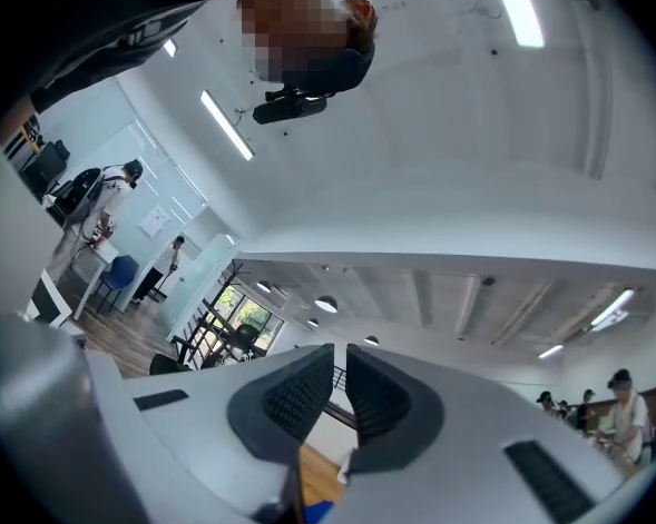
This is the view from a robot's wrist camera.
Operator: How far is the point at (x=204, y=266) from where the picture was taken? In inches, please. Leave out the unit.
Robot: 125.0
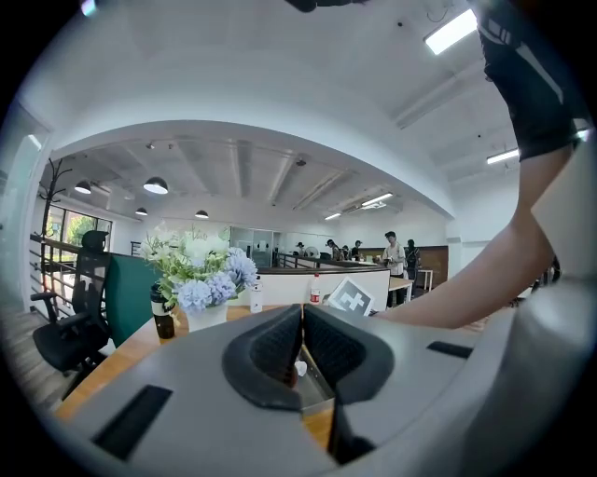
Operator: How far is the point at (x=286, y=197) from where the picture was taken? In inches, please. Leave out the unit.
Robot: 225.9
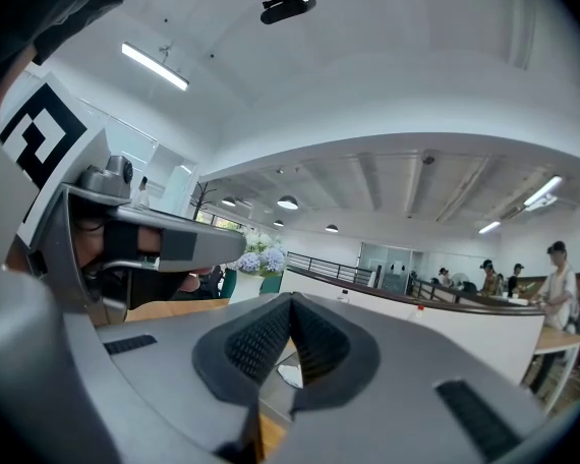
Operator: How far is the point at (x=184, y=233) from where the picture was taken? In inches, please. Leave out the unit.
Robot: 3.7
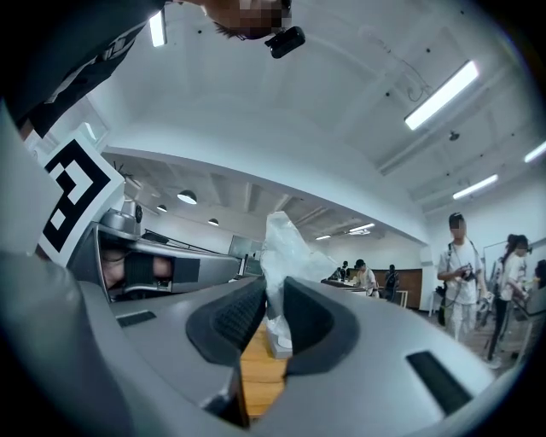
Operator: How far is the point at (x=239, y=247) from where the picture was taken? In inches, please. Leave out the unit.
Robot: 251.5
